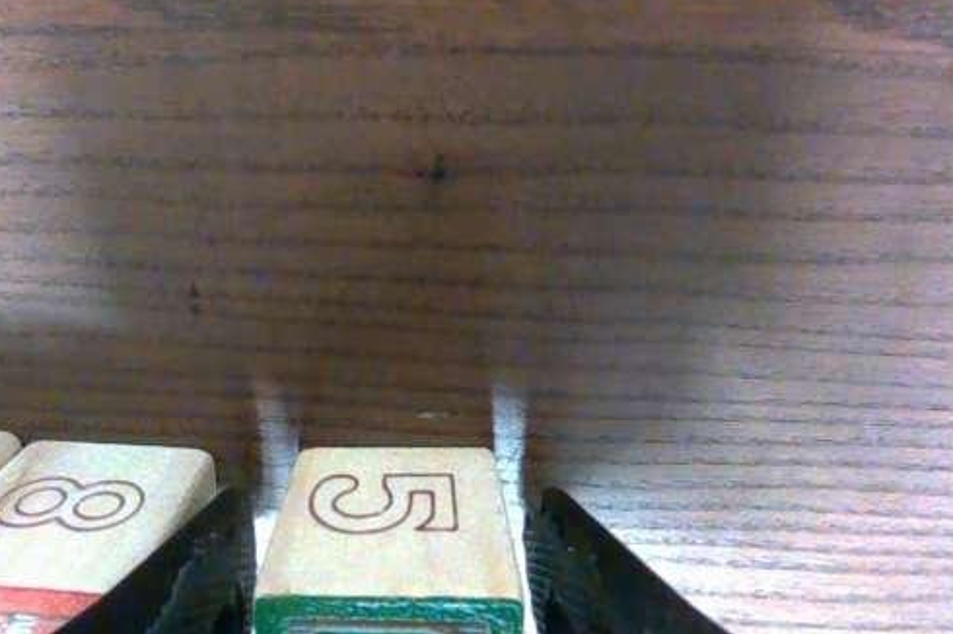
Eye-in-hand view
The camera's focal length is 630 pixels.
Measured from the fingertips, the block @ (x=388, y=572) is 2.4 cm away.
